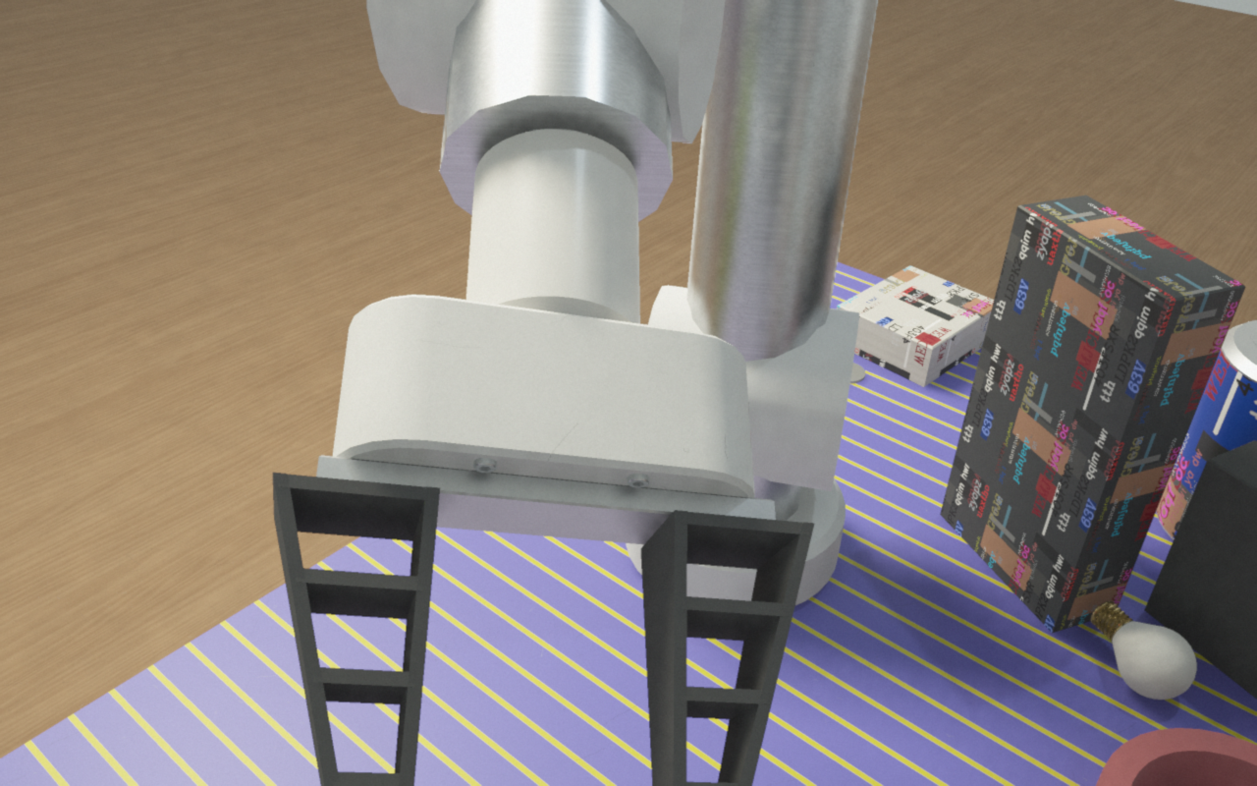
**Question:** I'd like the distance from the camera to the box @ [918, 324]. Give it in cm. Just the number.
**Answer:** 67.1

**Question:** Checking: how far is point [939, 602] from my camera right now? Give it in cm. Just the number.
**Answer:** 51.2

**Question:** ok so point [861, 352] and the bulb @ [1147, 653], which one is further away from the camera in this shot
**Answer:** point [861, 352]

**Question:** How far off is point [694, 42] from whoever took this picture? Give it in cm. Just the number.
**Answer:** 30.4

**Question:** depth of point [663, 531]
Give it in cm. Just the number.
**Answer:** 24.5

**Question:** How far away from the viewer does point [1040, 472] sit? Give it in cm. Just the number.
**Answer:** 48.3

